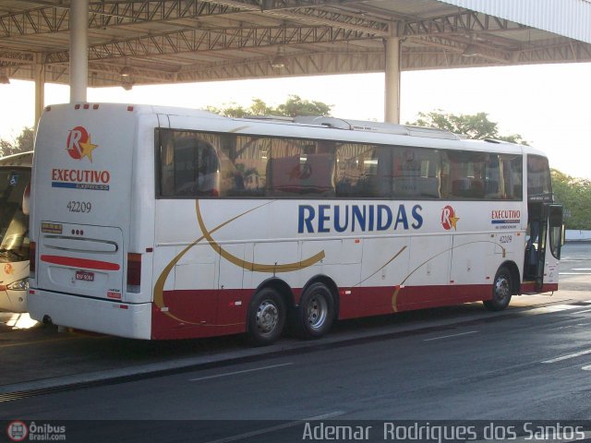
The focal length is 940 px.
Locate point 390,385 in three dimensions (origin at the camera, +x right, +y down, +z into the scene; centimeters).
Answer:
(117, 202, 1162)

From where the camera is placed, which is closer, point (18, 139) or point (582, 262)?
point (582, 262)

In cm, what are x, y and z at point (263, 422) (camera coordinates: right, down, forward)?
(-32, 205, 959)

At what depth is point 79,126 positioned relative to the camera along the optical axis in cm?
1349

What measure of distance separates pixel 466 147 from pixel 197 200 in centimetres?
705

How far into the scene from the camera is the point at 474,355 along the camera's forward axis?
1400 centimetres

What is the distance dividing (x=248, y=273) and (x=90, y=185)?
2.74 meters

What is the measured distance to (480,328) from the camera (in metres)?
17.4

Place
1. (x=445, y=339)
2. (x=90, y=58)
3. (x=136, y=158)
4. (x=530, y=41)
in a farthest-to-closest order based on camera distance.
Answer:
(x=90, y=58)
(x=530, y=41)
(x=445, y=339)
(x=136, y=158)

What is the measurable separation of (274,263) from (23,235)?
179 inches

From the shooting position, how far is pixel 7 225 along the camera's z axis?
53.5ft

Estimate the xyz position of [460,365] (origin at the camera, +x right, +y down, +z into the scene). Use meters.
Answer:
(2.30, 2.01, 13.11)

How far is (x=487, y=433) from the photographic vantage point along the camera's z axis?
912 centimetres

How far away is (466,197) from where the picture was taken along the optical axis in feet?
60.6

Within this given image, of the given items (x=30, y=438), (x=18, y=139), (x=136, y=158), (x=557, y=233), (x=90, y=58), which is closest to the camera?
(x=30, y=438)

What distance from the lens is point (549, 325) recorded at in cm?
1769

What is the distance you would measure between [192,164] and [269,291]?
2.52 meters

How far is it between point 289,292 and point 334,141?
2691mm

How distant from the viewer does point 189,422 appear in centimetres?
951

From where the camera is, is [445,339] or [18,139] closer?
[445,339]

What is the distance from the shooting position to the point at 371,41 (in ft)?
117

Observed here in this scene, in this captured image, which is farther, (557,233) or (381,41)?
(381,41)

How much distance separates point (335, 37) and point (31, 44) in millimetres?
14643
